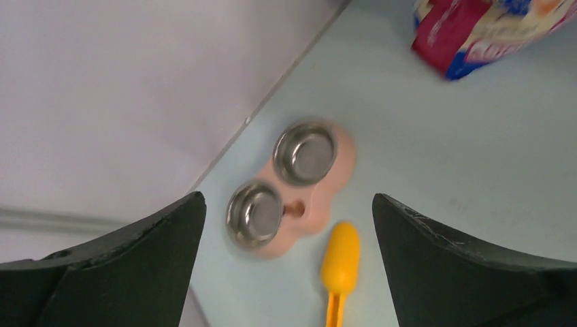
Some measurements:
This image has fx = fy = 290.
The left-right offset of the scoop @ <339, 269> with respect to the end effector is 8.1 centimetres right.
Along the tool axis, the scoop @ <339, 269> sits beyond the tool tip by 8.3 centimetres.
